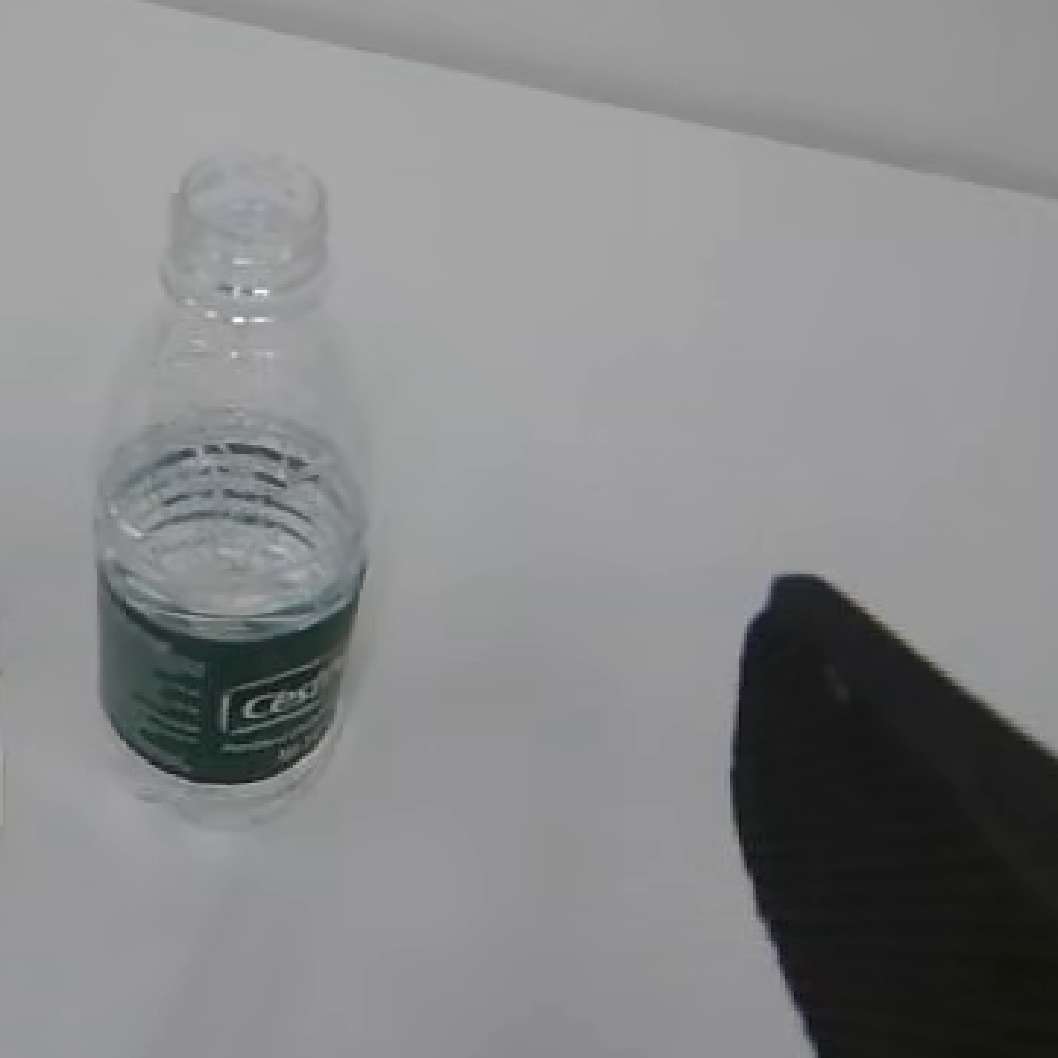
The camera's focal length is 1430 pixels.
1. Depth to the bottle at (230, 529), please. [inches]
11.6 in.
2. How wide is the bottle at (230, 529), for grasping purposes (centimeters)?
5.6 cm.
